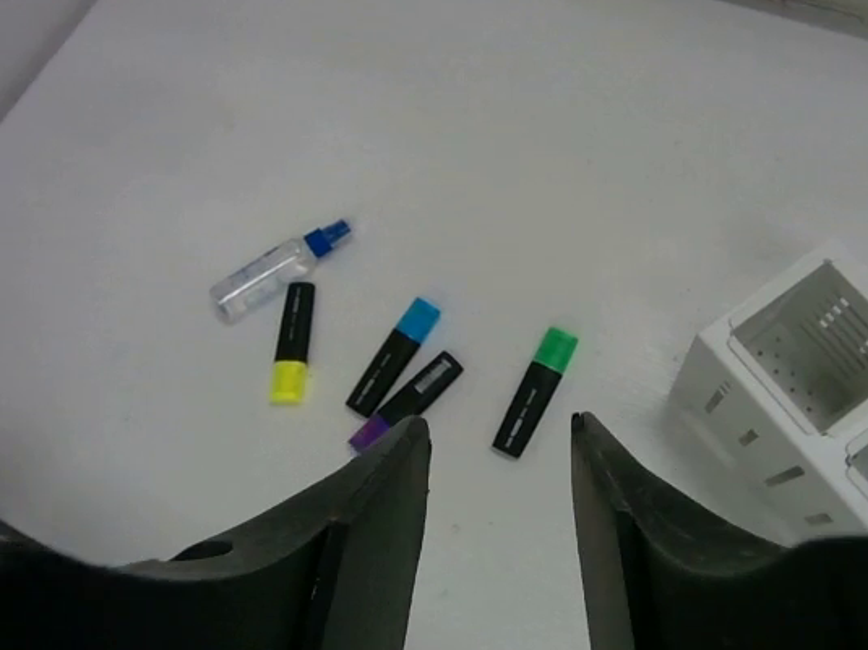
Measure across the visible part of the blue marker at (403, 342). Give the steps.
True span ≈ 10.3 cm
Endpoints: (356, 410), (431, 302)
Apparent span = √((431 - 356)² + (410 - 302)²) = 131 px
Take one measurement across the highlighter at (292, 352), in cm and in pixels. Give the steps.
True span ≈ 10.3 cm
Endpoints: (285, 403), (302, 283)
Apparent span = √((302 - 285)² + (403 - 283)²) = 121 px
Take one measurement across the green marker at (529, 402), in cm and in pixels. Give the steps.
True span ≈ 10.4 cm
Endpoints: (504, 453), (565, 331)
Apparent span = √((565 - 504)² + (453 - 331)²) = 136 px
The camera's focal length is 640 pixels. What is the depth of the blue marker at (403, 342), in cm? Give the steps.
Distance = focal length × true span / apparent span = 640 × 10.3 / 131 = 50.3 cm
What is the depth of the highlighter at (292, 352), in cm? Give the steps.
Distance = focal length × true span / apparent span = 640 × 10.3 / 121 = 54.5 cm
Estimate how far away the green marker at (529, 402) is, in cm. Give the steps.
Distance = focal length × true span / apparent span = 640 × 10.4 / 136 = 48.9 cm
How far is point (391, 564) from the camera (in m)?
0.104
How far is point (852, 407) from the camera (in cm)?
34.5
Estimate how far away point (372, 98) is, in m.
0.606
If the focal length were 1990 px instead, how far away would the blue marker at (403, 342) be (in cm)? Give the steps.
Distance = focal length × true span / apparent span = 1990 × 10.3 / 131 = 156.5 cm
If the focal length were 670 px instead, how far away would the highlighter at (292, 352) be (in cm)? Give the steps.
Distance = focal length × true span / apparent span = 670 × 10.3 / 121 = 57.0 cm
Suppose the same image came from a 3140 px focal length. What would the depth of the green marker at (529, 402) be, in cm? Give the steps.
Distance = focal length × true span / apparent span = 3140 × 10.4 / 136 = 240.1 cm
